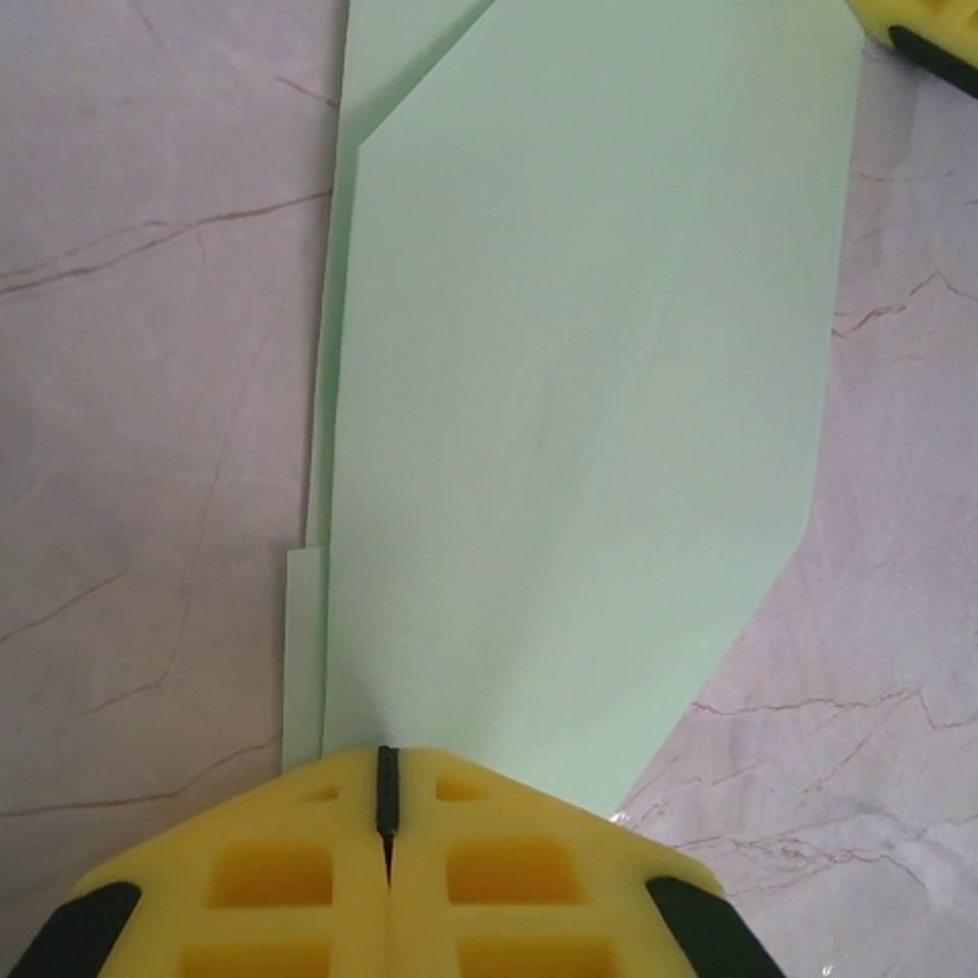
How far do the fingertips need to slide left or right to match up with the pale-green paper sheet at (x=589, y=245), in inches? right: 1.0 inches
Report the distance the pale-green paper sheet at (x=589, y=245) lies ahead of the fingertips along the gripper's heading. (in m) about 0.034 metres
